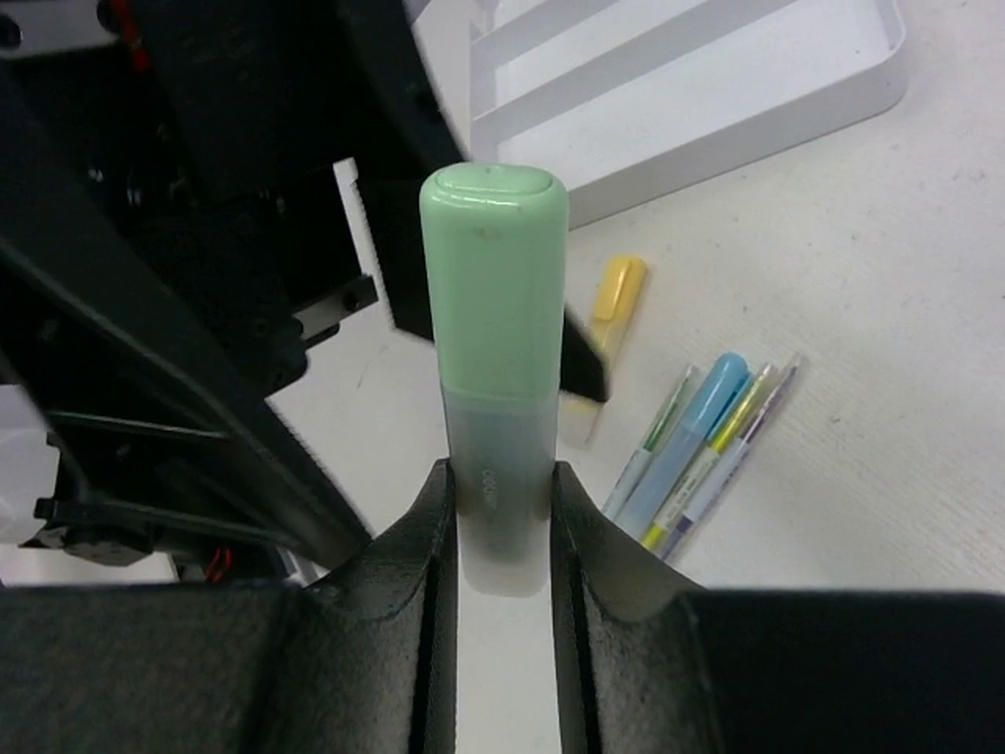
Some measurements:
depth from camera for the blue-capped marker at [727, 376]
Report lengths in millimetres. 313 millimeters
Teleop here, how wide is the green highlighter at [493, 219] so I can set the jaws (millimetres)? 22 millimeters
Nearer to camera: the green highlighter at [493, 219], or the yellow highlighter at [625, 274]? the green highlighter
